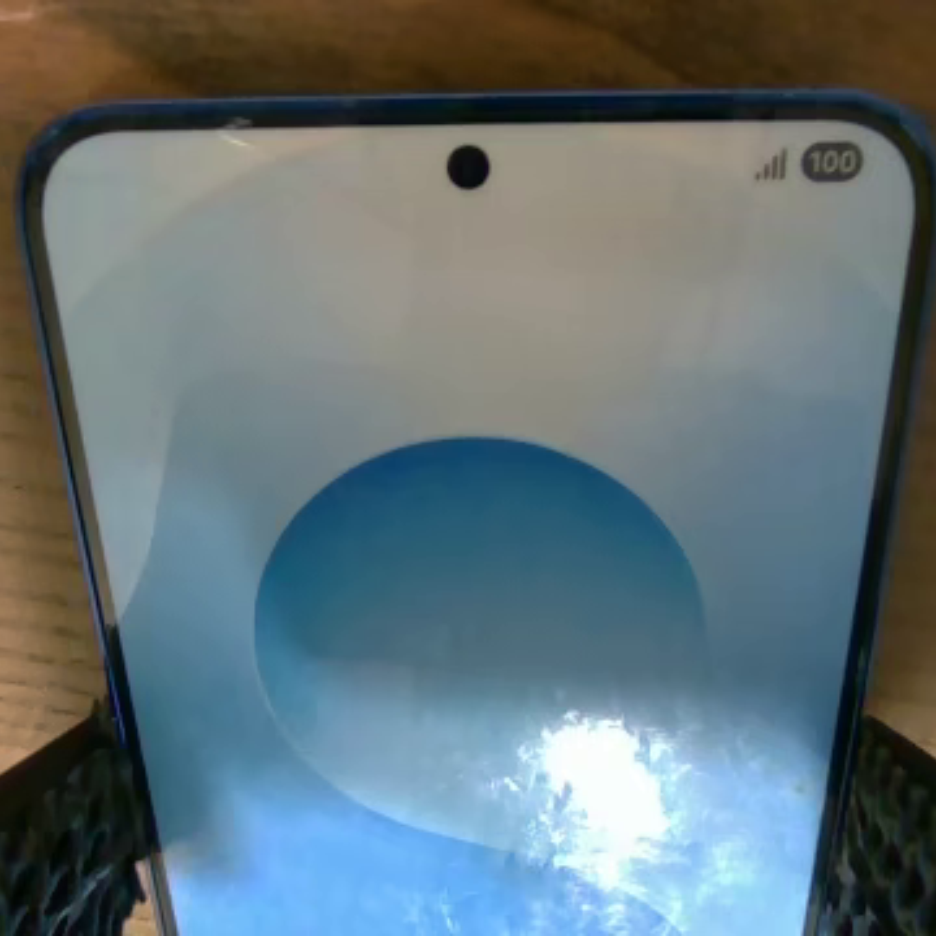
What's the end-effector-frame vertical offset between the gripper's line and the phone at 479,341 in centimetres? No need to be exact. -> Up by 5cm.
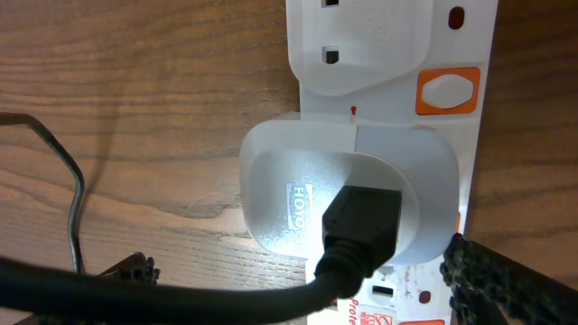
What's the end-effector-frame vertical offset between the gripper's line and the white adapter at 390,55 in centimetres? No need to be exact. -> Up by 6cm.
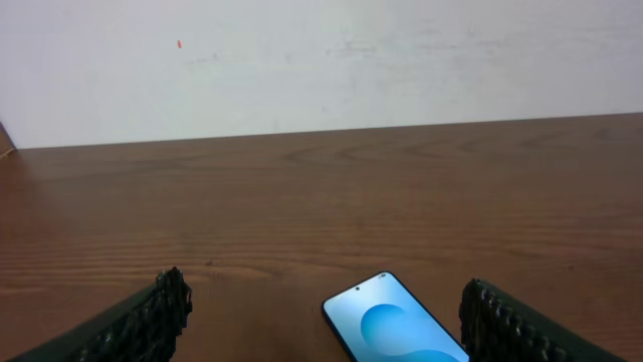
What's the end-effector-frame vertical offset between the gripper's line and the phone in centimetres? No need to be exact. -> Down by 14cm.
